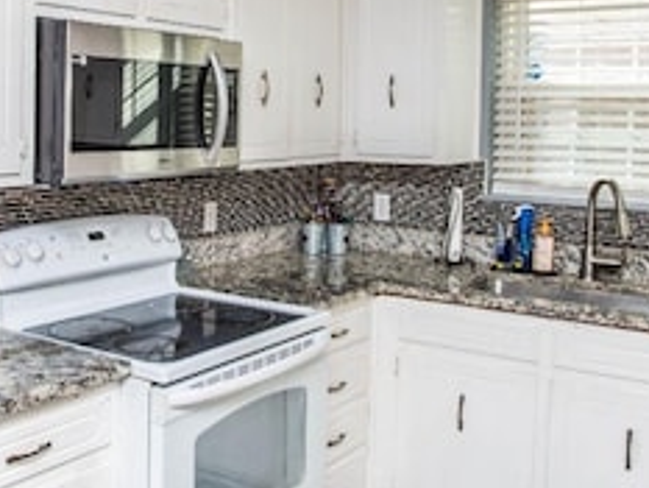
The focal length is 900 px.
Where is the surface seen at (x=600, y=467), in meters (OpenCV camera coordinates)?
(0.80, 0.65, 2.92)

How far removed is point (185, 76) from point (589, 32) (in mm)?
1753

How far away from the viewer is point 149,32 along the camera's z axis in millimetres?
2404

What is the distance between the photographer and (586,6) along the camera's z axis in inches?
139

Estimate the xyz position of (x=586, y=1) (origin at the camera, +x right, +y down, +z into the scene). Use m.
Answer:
(0.99, -0.94, 3.53)

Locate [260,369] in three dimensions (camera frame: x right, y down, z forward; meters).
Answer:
(-0.18, 0.32, 2.38)

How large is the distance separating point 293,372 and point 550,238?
1.29m

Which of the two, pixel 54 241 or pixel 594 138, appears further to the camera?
pixel 594 138

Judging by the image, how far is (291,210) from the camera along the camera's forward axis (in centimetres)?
374

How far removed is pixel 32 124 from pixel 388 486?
184 cm

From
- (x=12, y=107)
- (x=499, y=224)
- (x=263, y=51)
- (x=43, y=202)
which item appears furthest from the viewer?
(x=499, y=224)

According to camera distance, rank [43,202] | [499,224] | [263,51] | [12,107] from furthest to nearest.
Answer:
[499,224] > [263,51] > [43,202] > [12,107]

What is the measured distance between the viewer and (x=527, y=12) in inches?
143

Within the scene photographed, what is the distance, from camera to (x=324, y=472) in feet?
9.33

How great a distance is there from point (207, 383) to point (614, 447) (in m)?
1.35

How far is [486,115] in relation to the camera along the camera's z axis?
12.2 feet

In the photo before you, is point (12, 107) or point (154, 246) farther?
point (154, 246)

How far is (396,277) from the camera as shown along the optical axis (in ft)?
10.7

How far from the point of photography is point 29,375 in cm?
192

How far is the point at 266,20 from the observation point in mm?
3037

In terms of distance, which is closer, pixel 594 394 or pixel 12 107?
pixel 12 107

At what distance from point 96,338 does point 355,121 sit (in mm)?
1642

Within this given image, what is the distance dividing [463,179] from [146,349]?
1.86m
